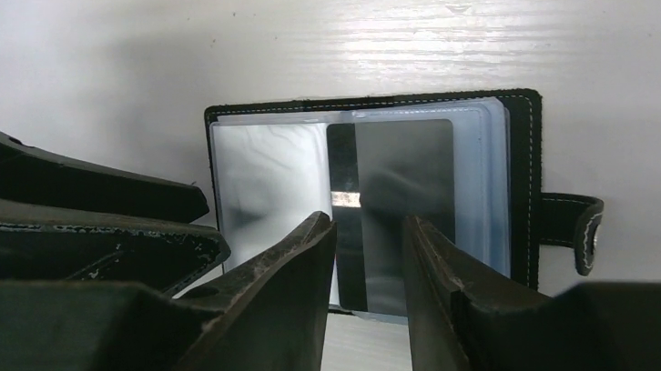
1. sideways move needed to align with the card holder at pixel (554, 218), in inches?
Right: 2.9 inches.
